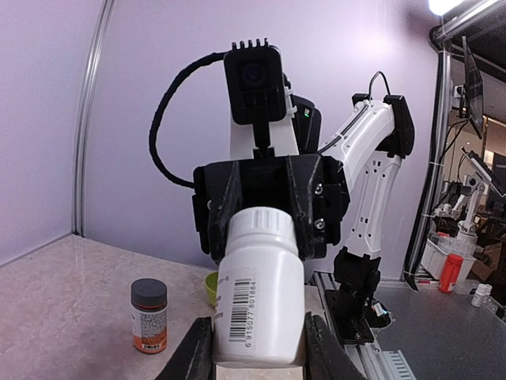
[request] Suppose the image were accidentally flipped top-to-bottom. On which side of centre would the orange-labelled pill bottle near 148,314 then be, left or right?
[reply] left
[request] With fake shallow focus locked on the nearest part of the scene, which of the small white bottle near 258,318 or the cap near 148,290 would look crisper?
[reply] the small white bottle
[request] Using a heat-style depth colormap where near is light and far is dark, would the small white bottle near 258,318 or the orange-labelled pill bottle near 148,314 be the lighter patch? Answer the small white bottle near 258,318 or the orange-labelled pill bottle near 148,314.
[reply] the small white bottle
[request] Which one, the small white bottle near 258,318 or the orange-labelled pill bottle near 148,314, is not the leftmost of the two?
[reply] the small white bottle
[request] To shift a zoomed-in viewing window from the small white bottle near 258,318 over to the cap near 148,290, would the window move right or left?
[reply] left
